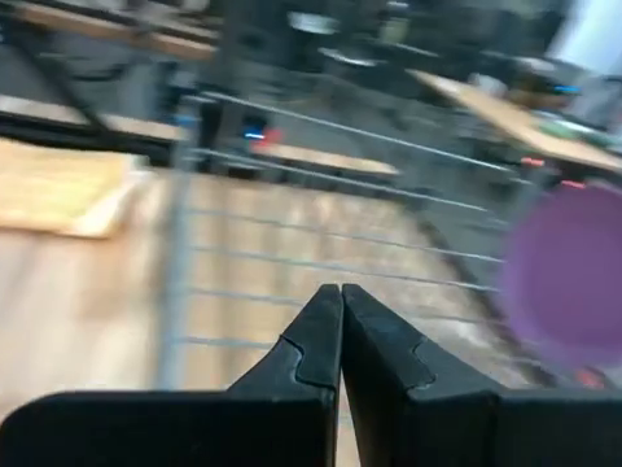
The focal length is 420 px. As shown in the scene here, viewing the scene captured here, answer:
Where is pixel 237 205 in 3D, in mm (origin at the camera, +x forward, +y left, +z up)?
(633, 109, 42)

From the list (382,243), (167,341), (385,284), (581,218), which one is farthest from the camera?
(382,243)

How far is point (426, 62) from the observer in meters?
4.065

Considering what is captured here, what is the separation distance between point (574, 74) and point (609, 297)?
4.061 metres

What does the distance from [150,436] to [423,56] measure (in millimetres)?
4498

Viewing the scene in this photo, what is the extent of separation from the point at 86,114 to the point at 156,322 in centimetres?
37.6

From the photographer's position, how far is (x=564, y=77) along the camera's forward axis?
3.643 m

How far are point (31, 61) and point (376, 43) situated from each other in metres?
3.901

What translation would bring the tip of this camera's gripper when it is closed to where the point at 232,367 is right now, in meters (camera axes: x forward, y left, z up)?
(0.269, 0.081, -0.102)

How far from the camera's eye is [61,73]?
0.577 m

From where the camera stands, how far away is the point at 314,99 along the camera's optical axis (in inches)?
164.78

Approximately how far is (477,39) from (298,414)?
15.036ft

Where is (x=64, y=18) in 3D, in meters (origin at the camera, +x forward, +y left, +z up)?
(1.711, 1.009, 0.876)

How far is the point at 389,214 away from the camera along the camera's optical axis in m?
0.751

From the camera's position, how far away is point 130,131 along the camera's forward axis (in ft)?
2.267

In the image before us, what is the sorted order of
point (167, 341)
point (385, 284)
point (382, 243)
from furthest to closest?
point (382, 243), point (385, 284), point (167, 341)

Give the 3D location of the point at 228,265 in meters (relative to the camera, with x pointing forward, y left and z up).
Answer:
(0.502, 0.097, -0.038)

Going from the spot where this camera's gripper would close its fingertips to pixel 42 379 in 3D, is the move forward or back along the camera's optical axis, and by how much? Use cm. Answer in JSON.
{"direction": "forward", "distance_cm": 21.2}

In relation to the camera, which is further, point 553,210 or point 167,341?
point 553,210

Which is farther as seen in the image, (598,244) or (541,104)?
(541,104)

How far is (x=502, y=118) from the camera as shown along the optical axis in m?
2.846

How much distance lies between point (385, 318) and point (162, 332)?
1.152 feet

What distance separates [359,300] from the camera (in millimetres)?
94

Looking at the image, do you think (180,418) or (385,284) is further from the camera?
(385,284)

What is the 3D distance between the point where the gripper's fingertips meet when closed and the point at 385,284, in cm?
45.6

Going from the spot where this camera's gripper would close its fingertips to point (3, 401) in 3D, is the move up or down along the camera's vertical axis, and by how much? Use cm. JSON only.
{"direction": "down", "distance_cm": 10.2}

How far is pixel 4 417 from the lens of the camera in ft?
0.957
